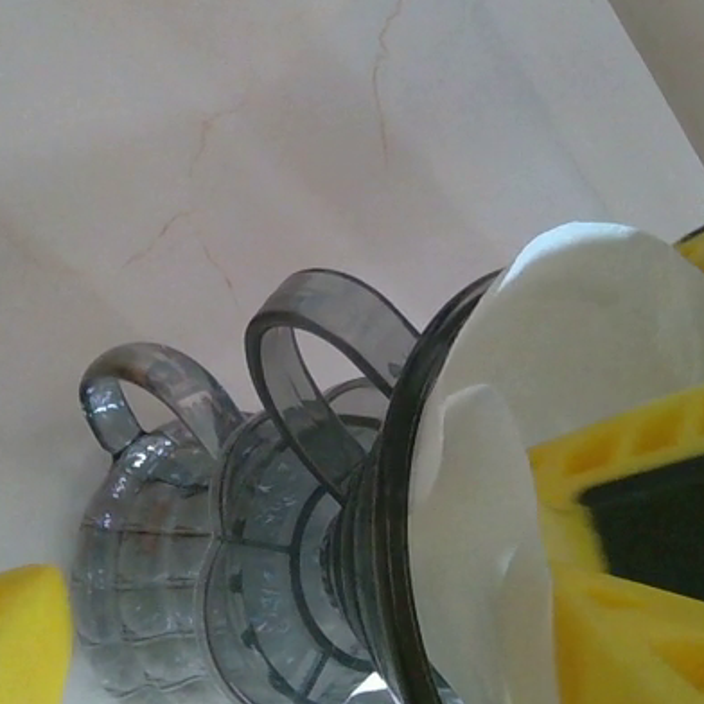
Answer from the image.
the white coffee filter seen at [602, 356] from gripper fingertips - 68 millimetres
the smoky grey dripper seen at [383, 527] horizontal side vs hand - right
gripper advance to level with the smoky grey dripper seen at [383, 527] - 11 millimetres
